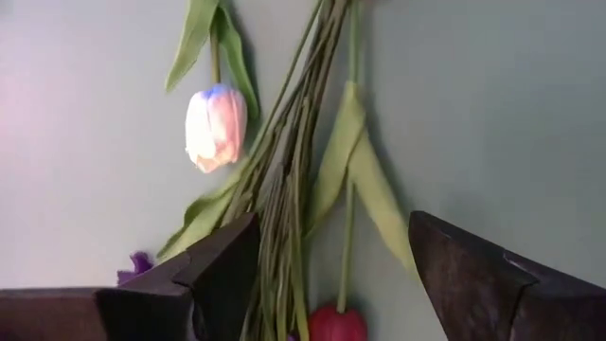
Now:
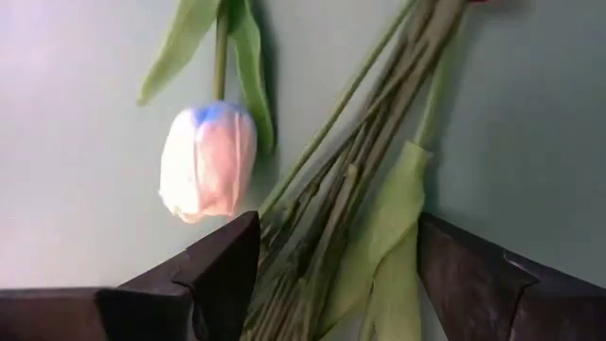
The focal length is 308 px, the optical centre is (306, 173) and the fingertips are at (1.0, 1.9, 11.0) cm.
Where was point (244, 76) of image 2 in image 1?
[233, 67]
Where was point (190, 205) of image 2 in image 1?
[209, 150]
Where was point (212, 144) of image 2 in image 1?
[218, 109]
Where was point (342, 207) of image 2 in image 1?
[304, 127]
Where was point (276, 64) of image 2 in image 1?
[253, 60]
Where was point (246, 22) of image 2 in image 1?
[231, 33]
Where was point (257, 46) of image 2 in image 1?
[239, 46]
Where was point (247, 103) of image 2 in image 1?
[237, 85]
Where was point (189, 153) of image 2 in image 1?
[204, 117]
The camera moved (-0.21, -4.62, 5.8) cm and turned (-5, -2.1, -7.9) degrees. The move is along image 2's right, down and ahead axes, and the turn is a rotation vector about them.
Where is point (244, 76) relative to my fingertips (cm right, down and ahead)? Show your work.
Same point in image 1: (233, 67)
Lens distortion: small
Corrected for the turn = (233, 67) rotated by (5, 2.1, 7.9) degrees = (260, 28)
Parallax in y = 28 - 76 = -48 px
Pixels from centre = 28 - 173 = -145 px
Depth = (focal length * move down - pixels from centre * move ahead) / parallax = (308 * (-4.62) - (-145) * 5.8) / (-48) = (-1422.96 - (-841)) / (-48) = -581.96 / (-48) = 12.1 cm
Right of the camera = (x - centre x) * depth / focal length = (244 - 306) * 12.1 / 308 = -2.4 cm
Down from the camera = (y - centre y) * depth / focal length = (76 - 173) * 12.1 / 308 = -3.8 cm
From the fingertips = (right, down, depth) - fingertips = (-2.4, -3.8, 12.1) - (1.0, 1.9, 11.0) = (-3.4, -5.7, 1.1) cm
Between the fingers? no
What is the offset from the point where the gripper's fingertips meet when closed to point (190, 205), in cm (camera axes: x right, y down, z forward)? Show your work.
Same point in image 1: (209, 150)
Lens distortion: small
Corrected for the turn = (209, 150) rotated by (5, 2.1, 7.9) degrees = (226, 111)
Parallax in y = 111 - 205 = -94 px
Pixels from centre = 111 - 173 = -62 px
Depth = (focal length * move down - pixels from centre * move ahead) / parallax = (308 * (-4.62) - (-62) * 5.8) / (-94) = (-1422.96 - (-359.6)) / (-94) = -1063.36 / (-94) = 11.3 cm
Right of the camera = (x - centre x) * depth / focal length = (190 - 306) * 11.3 / 308 = -4.3 cm
Down from the camera = (y - centre y) * depth / focal length = (205 - 173) * 11.3 / 308 = 1.2 cm
From the fingertips = (right, down, depth) - fingertips = (-4.3, 1.2, 11.3) - (1.0, 1.9, 11.0) = (-5.3, -0.7, 0.3) cm
Between the fingers? no
